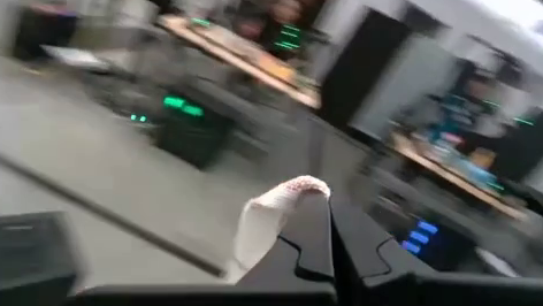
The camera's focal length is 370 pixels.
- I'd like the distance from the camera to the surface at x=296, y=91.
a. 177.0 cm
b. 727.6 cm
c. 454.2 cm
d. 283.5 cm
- d
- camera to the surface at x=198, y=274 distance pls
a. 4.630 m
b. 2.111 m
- b
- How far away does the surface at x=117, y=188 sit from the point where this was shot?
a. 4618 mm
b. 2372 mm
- b
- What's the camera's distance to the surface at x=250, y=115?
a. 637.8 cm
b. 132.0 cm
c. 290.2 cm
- c
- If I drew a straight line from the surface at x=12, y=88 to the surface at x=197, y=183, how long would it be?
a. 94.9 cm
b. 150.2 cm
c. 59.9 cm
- b
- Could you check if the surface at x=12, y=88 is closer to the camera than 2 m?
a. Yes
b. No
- b
